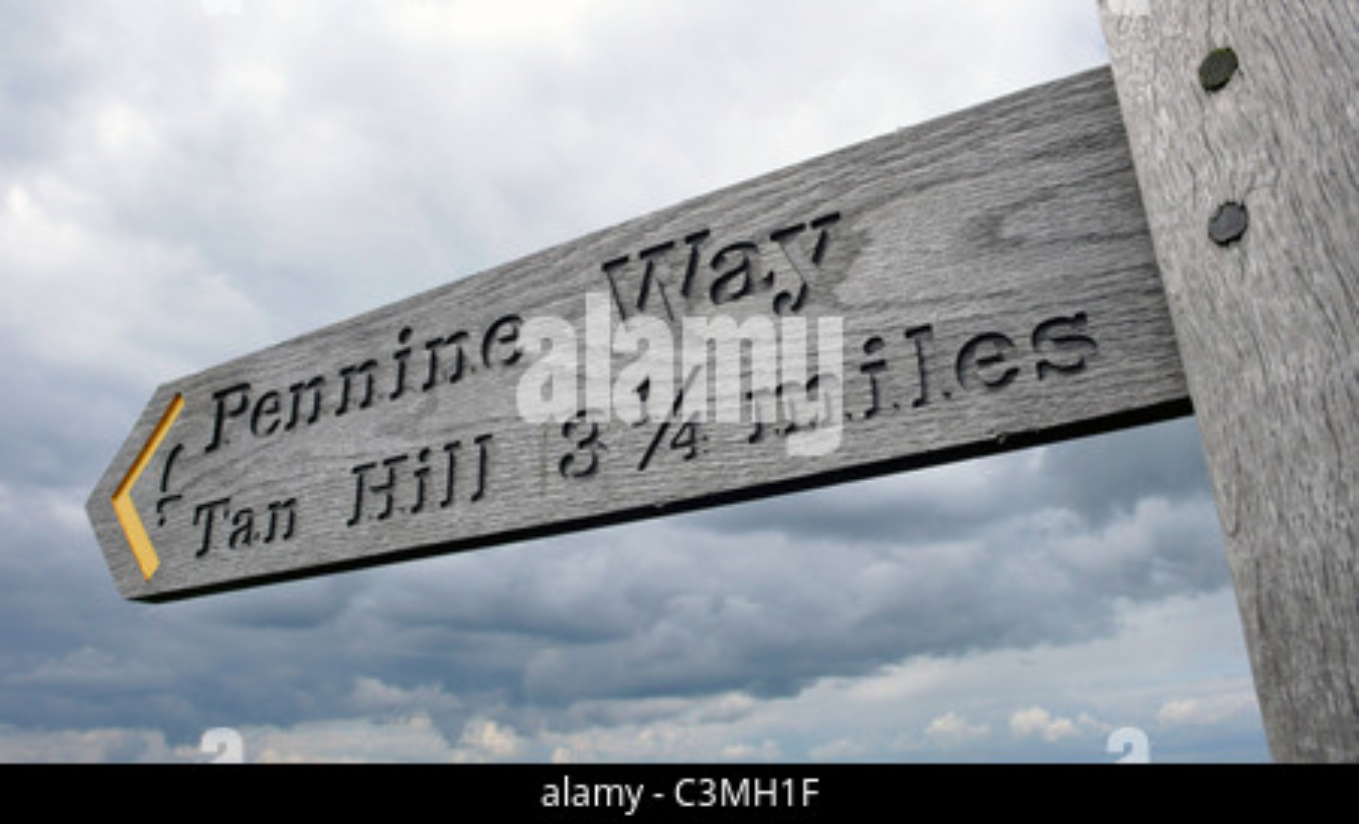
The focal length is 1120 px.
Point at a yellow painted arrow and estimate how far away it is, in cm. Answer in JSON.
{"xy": [128, 493], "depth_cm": 82.1}
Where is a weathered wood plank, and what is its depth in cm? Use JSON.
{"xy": [822, 242], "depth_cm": 60.9}
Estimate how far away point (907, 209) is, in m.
0.592
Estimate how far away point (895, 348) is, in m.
0.572
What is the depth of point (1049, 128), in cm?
57.1
